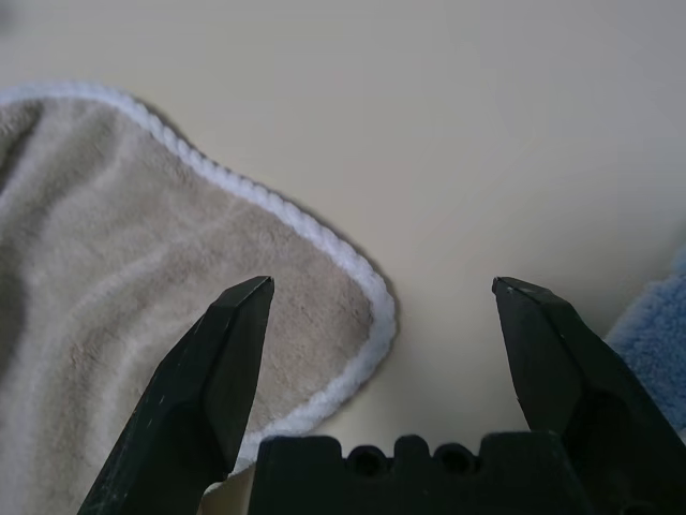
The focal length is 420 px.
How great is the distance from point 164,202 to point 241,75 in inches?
3.35

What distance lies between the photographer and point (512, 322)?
110mm

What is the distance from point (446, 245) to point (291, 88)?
4.76 inches

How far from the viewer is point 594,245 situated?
0.175 metres

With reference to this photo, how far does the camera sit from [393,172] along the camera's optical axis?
8.00 inches

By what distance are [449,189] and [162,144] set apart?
0.499ft

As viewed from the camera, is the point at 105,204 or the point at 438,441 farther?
the point at 105,204

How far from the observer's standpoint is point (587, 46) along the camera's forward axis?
20.0cm

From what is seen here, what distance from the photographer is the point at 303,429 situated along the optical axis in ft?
0.584

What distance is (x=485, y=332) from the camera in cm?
17.5

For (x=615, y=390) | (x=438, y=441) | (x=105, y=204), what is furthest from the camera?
(x=105, y=204)

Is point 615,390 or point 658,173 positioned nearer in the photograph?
point 615,390

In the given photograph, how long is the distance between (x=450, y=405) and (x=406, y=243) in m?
0.071

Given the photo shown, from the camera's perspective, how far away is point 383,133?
0.689 feet

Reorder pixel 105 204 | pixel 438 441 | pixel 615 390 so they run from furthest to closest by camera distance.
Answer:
pixel 105 204, pixel 438 441, pixel 615 390

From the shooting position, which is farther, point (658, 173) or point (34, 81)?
point (34, 81)

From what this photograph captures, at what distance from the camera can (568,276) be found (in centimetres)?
17.4

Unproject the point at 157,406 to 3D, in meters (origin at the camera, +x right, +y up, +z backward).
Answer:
(-0.031, -0.026, -0.074)

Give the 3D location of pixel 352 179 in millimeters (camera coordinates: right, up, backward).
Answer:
(8, 38, -206)

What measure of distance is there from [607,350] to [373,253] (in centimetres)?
11.8

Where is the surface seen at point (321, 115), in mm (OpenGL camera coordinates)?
(-8, 74, -220)

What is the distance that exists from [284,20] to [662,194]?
8.38 inches

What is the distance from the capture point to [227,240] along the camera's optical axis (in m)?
0.209
